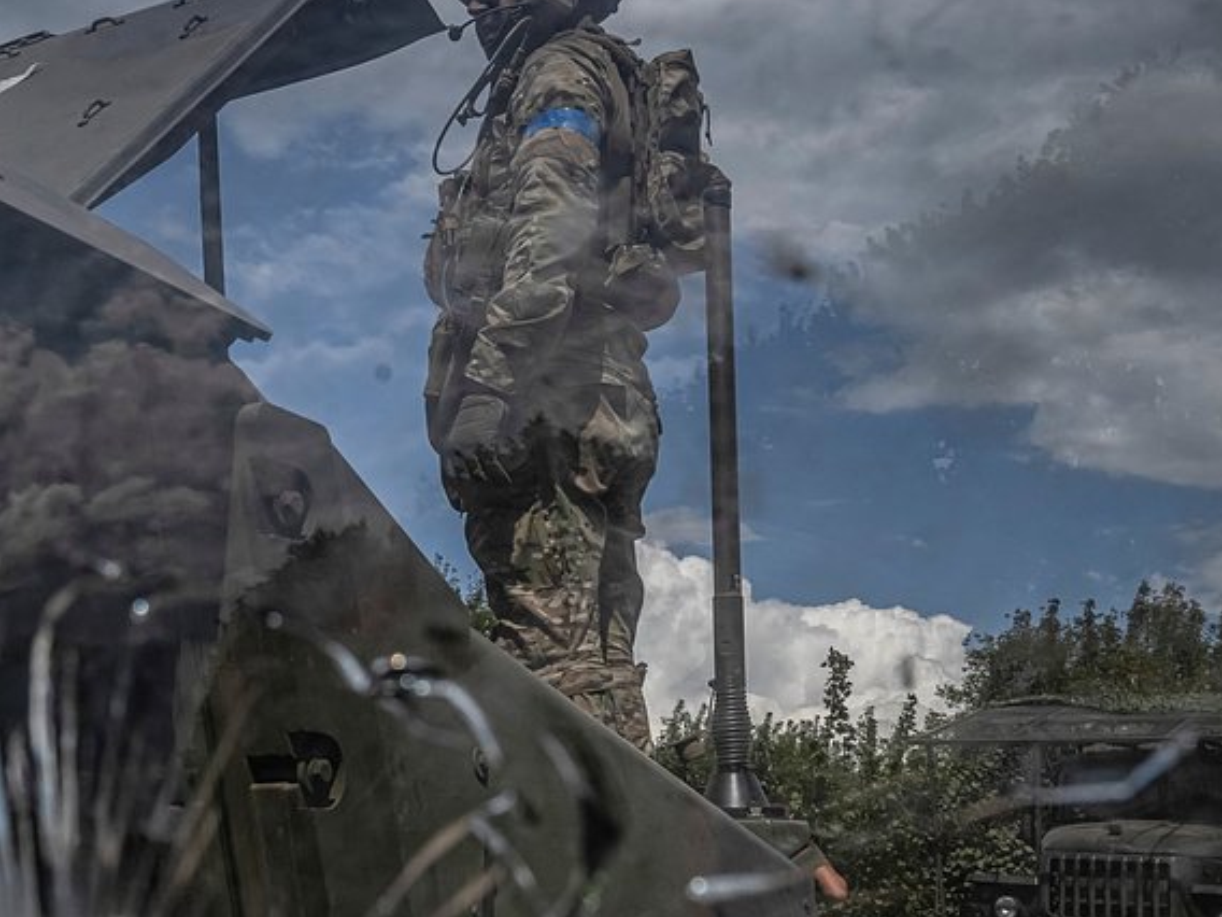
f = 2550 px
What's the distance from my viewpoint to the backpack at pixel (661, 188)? I'd say 4.618 metres.
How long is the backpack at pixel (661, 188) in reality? 0.503 metres.
